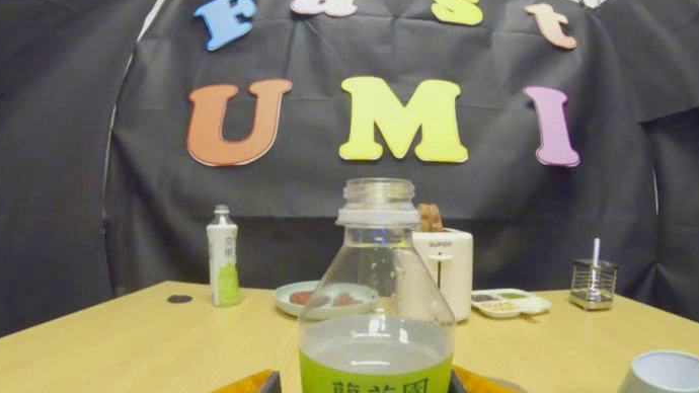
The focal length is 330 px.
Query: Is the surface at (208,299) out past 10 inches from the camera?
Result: Yep
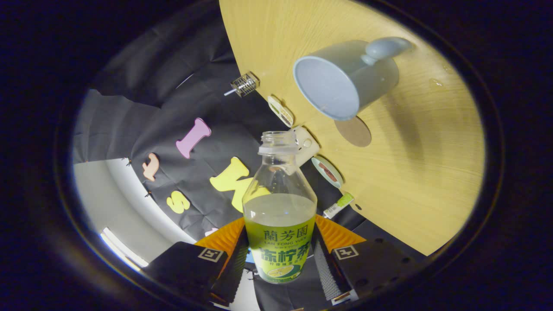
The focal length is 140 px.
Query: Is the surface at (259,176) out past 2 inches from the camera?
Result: Yep
